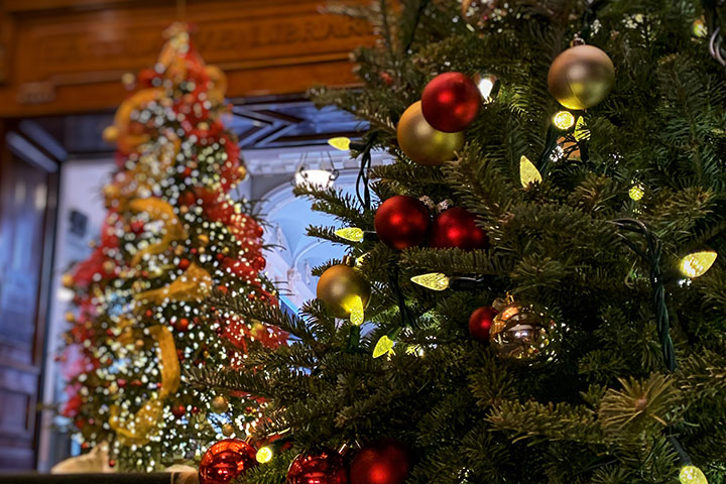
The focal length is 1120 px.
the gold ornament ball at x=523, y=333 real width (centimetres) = 6.7
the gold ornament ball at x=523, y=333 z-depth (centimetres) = 119.5
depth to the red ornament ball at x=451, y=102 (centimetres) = 133.9
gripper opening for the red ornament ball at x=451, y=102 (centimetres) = 6.9
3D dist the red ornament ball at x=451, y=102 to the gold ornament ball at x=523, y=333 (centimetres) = 30.9
